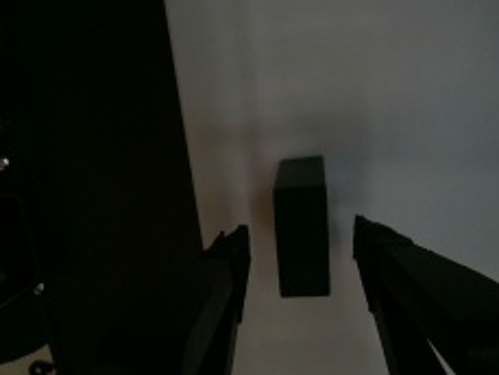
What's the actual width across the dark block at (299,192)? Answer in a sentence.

A grasp on the dark block at (299,192) requires a jaw opening of about 2.1 cm.

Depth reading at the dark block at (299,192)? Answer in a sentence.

The distance from the camera to the dark block at (299,192) is 13.2 cm.

